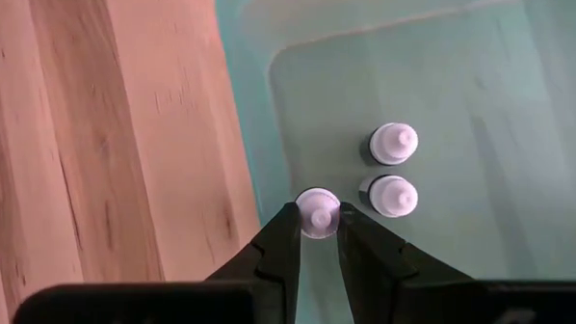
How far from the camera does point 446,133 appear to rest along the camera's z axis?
166mm

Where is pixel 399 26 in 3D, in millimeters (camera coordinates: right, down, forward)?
(61, -74, 169)

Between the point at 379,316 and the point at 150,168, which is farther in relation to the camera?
the point at 150,168

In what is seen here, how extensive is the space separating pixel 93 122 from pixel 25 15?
7.5cm

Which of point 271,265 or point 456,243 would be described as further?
point 456,243

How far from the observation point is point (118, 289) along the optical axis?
0.112ft

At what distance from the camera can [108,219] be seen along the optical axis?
17.0 centimetres

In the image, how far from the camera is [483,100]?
165mm

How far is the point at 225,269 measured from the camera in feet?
0.20

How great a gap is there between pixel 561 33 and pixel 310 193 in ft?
0.55

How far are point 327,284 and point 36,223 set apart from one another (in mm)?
164

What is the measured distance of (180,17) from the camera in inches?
6.86

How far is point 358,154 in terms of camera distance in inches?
6.57

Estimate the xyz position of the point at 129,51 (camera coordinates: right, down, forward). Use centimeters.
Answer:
(-8.9, -6.2, 17.5)

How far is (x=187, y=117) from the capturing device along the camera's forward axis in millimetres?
171

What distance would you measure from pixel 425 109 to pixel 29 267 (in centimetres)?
23.3

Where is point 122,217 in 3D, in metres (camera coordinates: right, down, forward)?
(-0.090, 0.030, 0.170)

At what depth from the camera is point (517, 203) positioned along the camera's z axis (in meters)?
0.16

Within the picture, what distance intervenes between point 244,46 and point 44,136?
12.3cm

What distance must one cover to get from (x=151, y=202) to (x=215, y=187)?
3.6cm

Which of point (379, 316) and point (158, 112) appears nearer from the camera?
point (379, 316)
